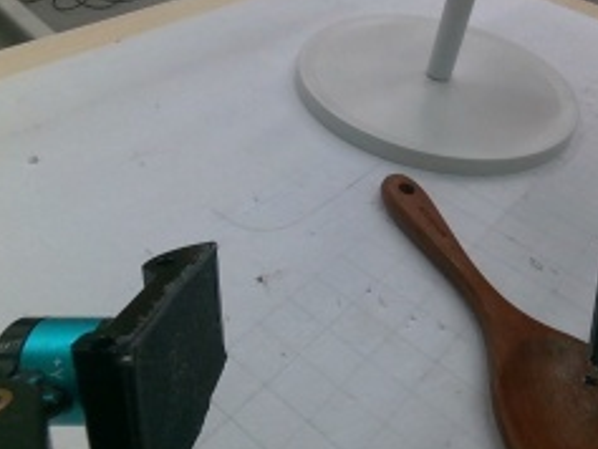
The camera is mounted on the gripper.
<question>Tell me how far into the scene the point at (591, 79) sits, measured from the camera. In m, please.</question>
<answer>0.446 m.</answer>
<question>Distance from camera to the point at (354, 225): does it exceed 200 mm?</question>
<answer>Yes.</answer>
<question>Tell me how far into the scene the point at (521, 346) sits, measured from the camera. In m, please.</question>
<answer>0.226 m.</answer>
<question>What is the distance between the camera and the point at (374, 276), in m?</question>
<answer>0.272 m.</answer>
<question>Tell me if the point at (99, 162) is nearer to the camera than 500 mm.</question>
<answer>Yes.</answer>
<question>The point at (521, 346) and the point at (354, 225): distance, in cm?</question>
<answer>11.0 cm.</answer>
